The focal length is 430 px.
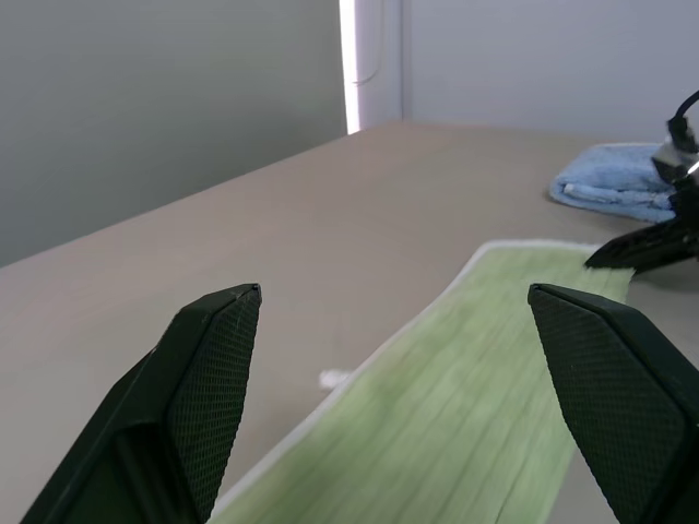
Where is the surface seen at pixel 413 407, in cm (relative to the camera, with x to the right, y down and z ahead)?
(3.5, 8.0, 23.9)

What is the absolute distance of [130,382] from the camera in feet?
0.203

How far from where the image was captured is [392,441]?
0.727 ft

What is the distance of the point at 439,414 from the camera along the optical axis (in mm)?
232

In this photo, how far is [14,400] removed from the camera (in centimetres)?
26.9

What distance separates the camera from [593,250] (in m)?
0.361

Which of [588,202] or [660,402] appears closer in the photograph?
[660,402]

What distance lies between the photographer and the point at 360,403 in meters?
0.244

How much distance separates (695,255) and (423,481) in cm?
23.9

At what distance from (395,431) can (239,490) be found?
82 millimetres

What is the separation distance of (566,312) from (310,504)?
0.160 meters

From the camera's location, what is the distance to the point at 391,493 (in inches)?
7.76

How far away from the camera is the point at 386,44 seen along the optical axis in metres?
0.855

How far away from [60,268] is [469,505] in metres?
0.422

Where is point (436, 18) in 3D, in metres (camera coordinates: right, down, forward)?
(0.162, -0.462, 0.802)

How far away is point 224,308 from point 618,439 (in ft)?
0.234

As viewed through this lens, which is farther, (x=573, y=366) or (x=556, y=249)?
(x=556, y=249)

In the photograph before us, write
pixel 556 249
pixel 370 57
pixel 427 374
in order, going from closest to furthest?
pixel 427 374 → pixel 556 249 → pixel 370 57

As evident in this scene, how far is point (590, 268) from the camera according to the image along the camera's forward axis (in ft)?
1.106

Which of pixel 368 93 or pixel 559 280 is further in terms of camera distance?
pixel 368 93

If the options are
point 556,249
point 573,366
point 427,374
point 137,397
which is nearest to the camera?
point 137,397

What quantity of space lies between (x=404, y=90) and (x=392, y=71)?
0.044m

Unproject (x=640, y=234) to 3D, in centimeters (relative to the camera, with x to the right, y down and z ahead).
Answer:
(21.4, -2.1, 31.3)
